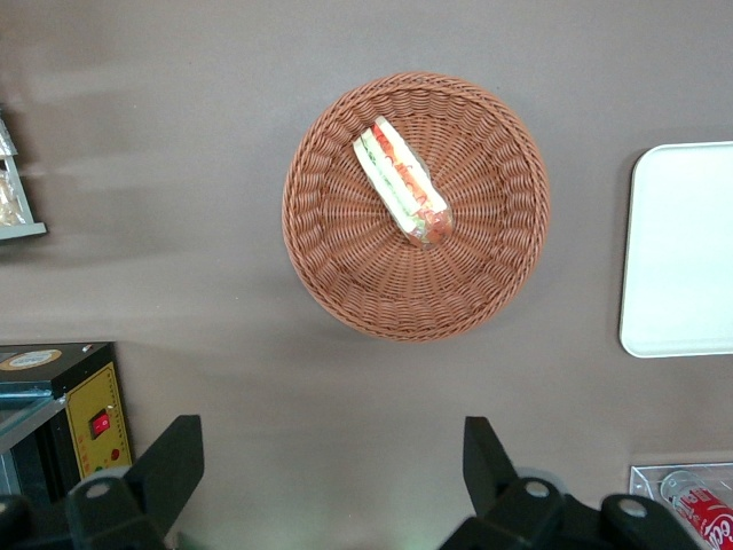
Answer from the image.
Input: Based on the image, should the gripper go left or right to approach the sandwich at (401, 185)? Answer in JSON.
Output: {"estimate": "right"}
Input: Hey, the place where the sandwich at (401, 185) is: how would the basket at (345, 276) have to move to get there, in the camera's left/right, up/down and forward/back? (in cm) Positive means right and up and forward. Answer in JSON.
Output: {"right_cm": 6.1, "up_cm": 8.8, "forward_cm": -11.1}
